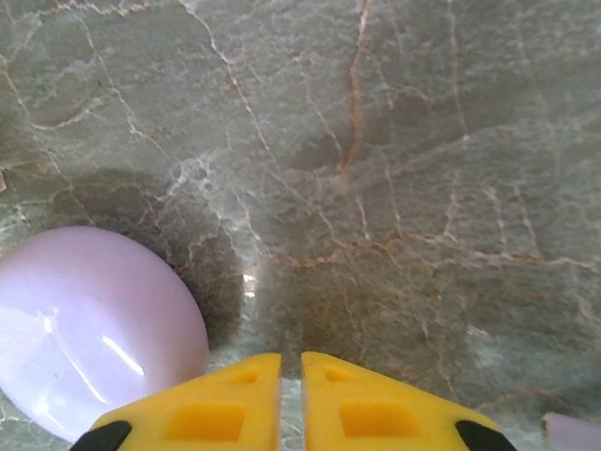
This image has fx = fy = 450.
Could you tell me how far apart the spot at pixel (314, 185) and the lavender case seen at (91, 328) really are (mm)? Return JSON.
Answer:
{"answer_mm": 48}
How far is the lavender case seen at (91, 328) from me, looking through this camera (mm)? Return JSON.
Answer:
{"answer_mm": 82}
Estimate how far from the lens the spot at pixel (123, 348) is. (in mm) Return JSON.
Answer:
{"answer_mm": 82}
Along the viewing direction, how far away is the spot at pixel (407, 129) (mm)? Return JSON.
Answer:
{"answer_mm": 73}
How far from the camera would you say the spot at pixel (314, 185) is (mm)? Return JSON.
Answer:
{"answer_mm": 80}
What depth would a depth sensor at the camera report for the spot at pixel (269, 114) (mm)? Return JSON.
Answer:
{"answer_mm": 77}
